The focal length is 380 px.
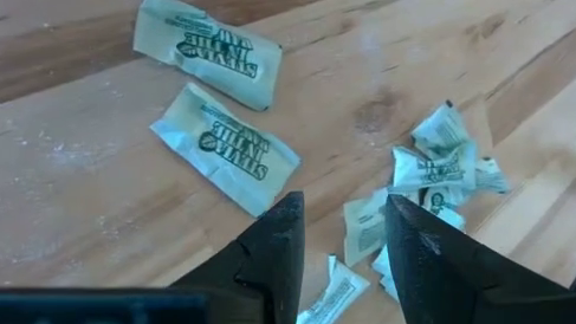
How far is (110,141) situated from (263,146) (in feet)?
0.20

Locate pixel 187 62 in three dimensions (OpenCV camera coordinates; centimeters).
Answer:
(-3.8, -3.8, 14.8)

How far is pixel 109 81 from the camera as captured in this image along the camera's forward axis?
0.459 feet

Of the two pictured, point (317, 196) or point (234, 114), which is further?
point (317, 196)

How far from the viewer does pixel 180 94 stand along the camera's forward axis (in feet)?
0.50

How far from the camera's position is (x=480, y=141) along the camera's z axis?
0.26 meters

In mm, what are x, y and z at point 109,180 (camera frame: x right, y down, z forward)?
(-64, 6, 143)

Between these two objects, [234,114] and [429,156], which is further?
[429,156]

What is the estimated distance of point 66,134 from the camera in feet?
0.44

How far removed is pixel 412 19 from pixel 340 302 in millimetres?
161

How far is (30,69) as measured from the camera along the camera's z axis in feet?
0.42

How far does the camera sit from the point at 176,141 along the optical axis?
0.15 metres

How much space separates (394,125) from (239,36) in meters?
0.10

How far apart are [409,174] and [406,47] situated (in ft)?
0.24

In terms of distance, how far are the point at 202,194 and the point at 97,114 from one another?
0.162 ft

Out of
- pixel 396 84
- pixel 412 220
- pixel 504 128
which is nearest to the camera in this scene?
pixel 412 220

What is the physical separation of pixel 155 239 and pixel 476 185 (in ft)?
0.62

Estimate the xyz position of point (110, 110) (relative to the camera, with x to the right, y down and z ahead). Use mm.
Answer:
(-63, -19, 141)

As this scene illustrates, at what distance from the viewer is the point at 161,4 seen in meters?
0.14

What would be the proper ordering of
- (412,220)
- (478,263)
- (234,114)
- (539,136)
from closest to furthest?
(478,263)
(412,220)
(234,114)
(539,136)

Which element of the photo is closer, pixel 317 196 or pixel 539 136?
pixel 317 196

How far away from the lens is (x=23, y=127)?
0.422ft

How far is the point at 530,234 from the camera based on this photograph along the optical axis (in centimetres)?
30.5
